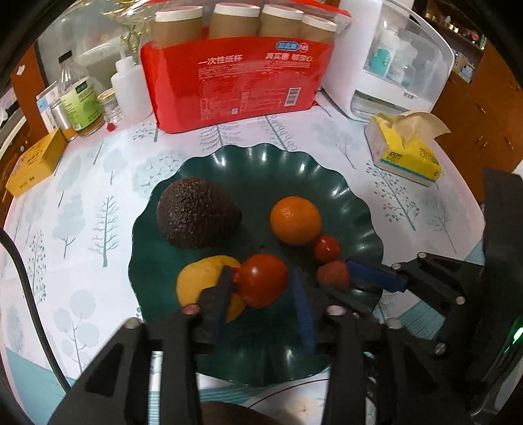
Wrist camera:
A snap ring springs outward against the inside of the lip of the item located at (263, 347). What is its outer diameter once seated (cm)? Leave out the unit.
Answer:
22.4
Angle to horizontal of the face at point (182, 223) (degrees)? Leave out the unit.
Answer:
34
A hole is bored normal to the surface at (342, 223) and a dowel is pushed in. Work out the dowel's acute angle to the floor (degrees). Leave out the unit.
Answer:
68
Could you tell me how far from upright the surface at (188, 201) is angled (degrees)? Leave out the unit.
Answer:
75
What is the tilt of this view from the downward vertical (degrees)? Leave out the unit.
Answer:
32
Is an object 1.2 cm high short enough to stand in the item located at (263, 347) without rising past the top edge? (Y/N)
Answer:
Y
